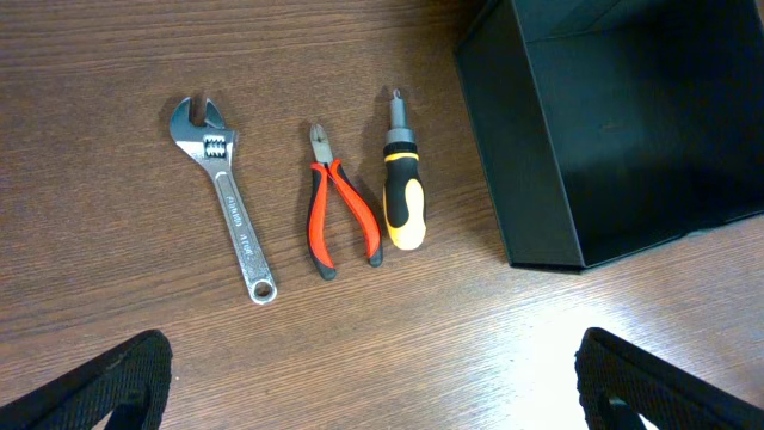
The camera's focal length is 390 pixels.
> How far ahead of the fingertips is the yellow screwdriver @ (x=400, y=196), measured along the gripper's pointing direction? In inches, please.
6.9 in ahead.
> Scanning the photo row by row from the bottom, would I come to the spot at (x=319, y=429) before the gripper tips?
Yes.
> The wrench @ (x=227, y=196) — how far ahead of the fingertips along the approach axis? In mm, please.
173 mm along the approach axis.
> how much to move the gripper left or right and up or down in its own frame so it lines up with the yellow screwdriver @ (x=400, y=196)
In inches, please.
Shift 0.5 in right and 1.3 in down.
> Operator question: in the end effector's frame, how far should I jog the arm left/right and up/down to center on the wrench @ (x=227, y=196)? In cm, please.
Move 10.7 cm left and 3.3 cm down.
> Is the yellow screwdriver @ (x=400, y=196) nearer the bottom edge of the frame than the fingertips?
No.
